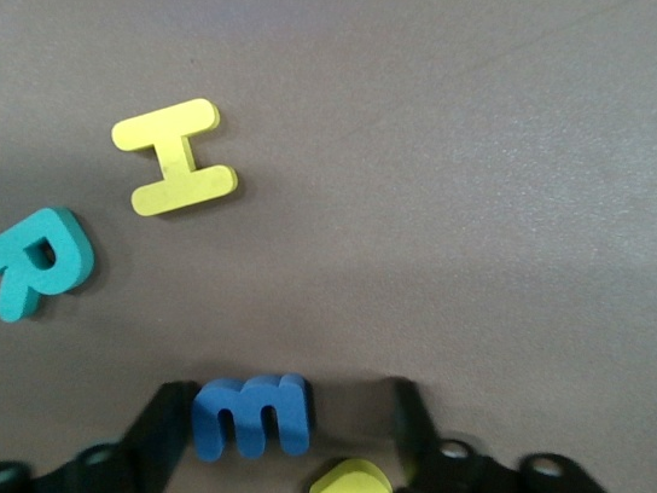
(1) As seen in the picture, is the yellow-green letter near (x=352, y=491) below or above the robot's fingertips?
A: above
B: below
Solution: B
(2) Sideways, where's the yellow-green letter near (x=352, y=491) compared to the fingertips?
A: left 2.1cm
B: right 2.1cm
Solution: B
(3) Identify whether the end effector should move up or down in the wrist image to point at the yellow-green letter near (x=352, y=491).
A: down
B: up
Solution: A
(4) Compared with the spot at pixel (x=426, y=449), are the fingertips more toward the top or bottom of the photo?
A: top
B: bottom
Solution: A
